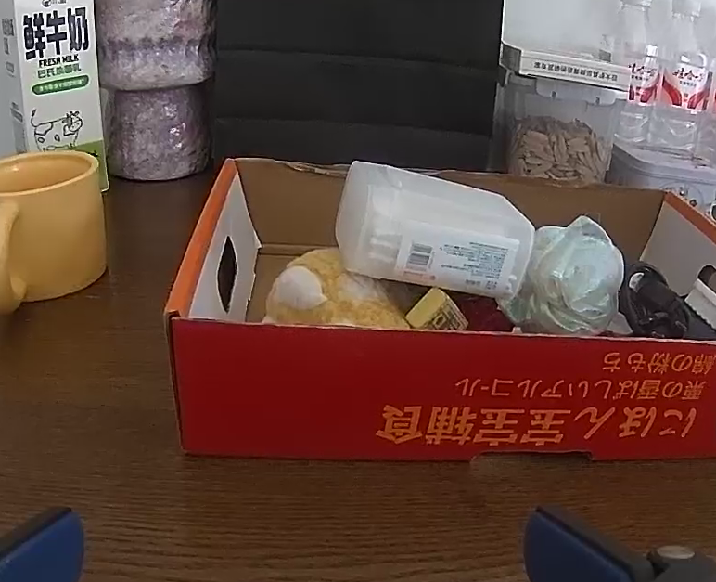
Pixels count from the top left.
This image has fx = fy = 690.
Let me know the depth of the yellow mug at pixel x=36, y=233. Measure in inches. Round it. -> 15 inches.
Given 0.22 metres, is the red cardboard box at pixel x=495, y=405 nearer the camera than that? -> No.
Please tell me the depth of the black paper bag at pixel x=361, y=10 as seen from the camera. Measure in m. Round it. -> 0.58 metres.
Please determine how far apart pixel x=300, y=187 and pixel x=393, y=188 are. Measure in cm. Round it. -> 18 centimetres.
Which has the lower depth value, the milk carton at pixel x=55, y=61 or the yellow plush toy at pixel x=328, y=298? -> The yellow plush toy.
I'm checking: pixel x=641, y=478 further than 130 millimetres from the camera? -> Yes.
